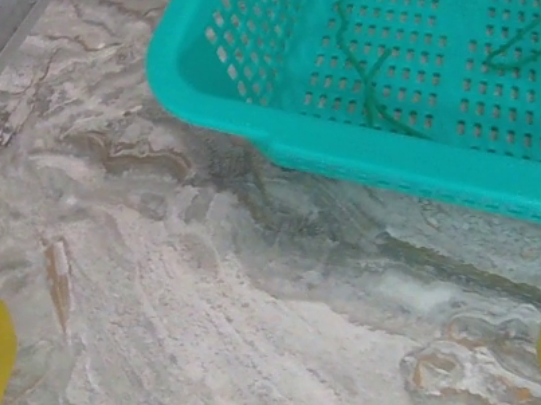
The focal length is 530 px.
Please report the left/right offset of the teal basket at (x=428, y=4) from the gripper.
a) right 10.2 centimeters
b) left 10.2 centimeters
a)
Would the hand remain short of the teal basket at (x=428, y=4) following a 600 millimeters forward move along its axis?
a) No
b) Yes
a)
